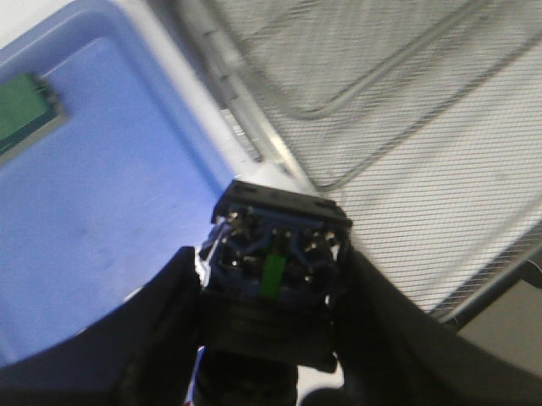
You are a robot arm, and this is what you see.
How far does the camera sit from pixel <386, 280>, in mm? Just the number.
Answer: 103
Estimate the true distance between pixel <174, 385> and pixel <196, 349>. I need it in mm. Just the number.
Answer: 21
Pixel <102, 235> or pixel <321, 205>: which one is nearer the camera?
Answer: pixel <321, 205>
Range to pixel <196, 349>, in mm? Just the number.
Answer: 110
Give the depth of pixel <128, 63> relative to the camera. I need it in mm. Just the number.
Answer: 371
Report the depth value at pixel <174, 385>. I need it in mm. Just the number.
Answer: 89
